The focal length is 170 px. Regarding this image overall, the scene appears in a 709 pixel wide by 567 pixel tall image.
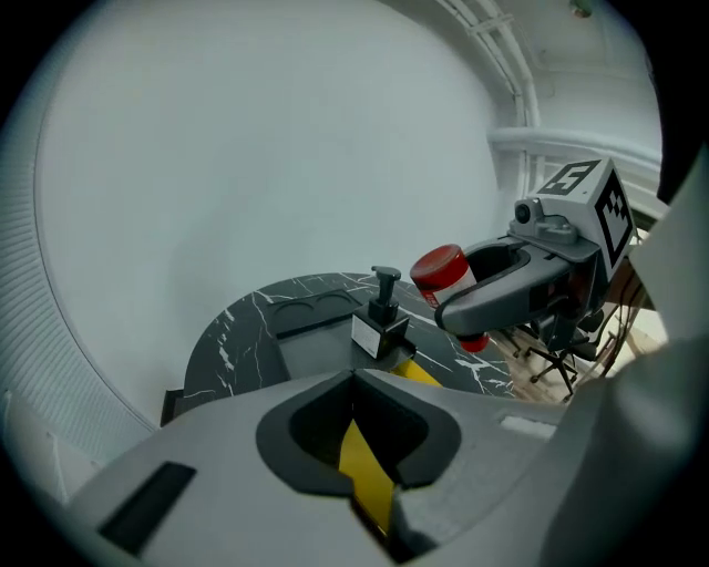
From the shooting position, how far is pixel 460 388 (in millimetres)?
266

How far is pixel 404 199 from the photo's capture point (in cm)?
89.6

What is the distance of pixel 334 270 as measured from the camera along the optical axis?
0.840 m

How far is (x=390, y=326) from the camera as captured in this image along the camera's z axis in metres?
0.238

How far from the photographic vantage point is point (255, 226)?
595mm

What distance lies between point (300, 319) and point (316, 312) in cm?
3.7

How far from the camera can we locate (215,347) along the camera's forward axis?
31.4cm

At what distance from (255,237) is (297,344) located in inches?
21.18

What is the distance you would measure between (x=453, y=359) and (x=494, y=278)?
1.081 ft

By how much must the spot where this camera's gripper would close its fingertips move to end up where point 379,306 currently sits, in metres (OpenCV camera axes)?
(0.029, -0.020, 0.132)

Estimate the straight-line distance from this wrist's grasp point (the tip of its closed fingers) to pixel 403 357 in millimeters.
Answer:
186

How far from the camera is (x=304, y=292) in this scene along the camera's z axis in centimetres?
59.4

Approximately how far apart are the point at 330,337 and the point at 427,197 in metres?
1.072

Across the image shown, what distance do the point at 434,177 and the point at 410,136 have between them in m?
0.316

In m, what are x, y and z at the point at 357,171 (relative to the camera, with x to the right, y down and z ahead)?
(0.016, -0.540, 0.713)

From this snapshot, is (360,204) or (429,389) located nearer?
(429,389)

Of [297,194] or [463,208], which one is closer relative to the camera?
[297,194]

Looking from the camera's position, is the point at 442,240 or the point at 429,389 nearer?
the point at 429,389

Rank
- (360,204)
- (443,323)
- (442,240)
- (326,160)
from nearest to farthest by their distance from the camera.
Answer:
(443,323) → (326,160) → (360,204) → (442,240)

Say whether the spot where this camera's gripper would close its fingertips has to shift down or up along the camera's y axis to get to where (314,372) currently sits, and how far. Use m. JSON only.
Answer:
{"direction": "down", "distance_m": 0.080}

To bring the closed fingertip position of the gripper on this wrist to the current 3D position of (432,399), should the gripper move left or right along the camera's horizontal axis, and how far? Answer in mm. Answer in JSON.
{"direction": "right", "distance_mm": 26}

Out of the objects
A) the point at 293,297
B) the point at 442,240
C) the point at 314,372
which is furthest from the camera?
the point at 442,240

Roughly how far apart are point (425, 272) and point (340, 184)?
0.747 meters

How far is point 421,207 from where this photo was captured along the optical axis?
974 mm

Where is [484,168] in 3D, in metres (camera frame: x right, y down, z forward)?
(1.269, -1.116, 1.186)

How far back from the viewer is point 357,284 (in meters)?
0.695

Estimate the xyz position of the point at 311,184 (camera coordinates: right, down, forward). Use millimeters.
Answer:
(-181, -426, 645)
